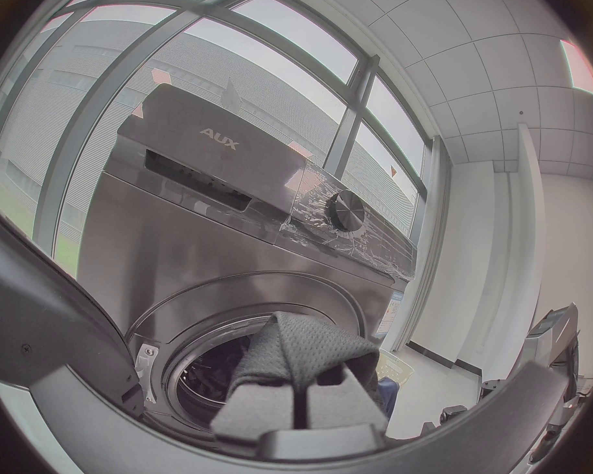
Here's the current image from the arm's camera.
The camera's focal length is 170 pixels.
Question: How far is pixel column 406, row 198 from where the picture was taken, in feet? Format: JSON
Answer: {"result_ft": 5.6}

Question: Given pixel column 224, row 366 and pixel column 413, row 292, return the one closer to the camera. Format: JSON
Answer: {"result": "pixel column 224, row 366"}

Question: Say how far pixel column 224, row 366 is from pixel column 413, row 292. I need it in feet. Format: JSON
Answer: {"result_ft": 6.1}

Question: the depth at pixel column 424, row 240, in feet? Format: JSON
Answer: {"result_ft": 5.3}

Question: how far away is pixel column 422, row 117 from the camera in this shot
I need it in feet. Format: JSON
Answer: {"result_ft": 5.2}

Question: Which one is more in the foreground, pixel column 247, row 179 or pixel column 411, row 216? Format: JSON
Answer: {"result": "pixel column 247, row 179"}

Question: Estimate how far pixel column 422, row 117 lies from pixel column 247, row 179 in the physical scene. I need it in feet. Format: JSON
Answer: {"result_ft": 8.9}

